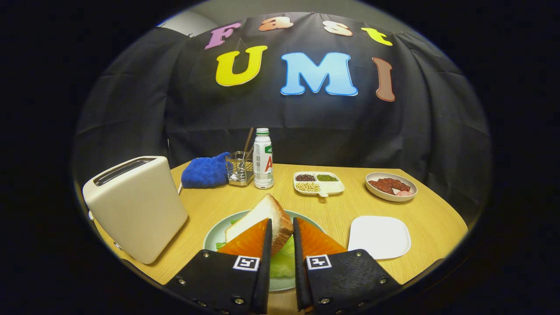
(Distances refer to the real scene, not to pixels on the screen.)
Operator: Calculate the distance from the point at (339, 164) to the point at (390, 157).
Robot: 32 cm
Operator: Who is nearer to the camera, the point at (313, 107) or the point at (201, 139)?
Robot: The point at (313, 107)
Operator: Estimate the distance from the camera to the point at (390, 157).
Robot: 64 cm
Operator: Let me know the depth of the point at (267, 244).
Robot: 9 cm
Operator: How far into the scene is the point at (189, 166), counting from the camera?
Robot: 42 cm
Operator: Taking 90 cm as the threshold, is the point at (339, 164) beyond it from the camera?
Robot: No
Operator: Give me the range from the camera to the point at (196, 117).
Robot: 68 cm
